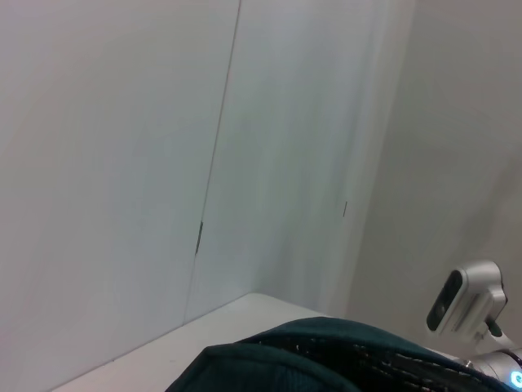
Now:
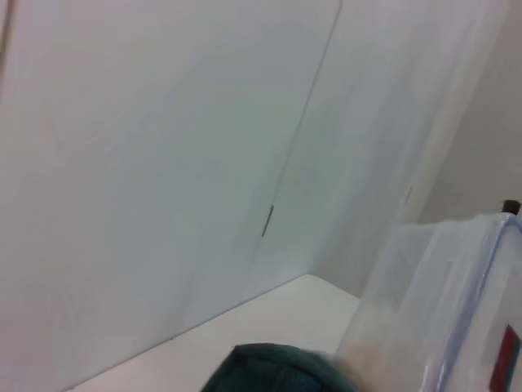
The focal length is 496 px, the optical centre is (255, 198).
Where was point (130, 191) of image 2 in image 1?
[48, 201]
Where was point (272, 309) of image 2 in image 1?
[219, 324]
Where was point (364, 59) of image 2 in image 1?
[267, 79]
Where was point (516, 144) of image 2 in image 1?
[435, 153]
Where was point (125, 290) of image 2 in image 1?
[57, 303]
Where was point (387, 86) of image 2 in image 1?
[297, 104]
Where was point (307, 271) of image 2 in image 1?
[251, 290]
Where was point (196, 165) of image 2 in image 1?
[113, 177]
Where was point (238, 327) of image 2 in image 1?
[185, 343]
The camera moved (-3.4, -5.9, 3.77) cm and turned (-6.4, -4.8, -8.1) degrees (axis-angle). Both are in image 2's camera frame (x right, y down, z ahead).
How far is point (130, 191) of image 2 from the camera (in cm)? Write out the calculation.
Match in image 1: (48, 201)
Lens distortion: small
Without the rotation = (48, 201) rotated by (6.4, 4.8, 8.1) degrees = (99, 121)
Shift in y = 121 - 191 = -70 px
Pixels from centre = 121 - 198 = -77 px
Depth = (focal length * move down - pixels from centre * move ahead) / shift = (496 * (-5.9) - (-77) * 3.77) / (-70) = (-2926.4 - (-290.29)) / (-70) = -2636.11 / (-70) = 37.7 cm
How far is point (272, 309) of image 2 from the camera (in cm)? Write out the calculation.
Match in image 1: (219, 324)
Lens distortion: small
Without the rotation = (219, 324) rotated by (6.4, 4.8, 8.1) degrees = (248, 263)
Shift in y = 263 - 309 = -46 px
Pixels from centre = 263 - 198 = 65 px
Depth = (focal length * move down - pixels from centre * move ahead) / shift = (496 * (-5.9) - 65 * 3.77) / (-46) = (-2926.4 - 245.05) / (-46) = -3171.45 / (-46) = 68.9 cm
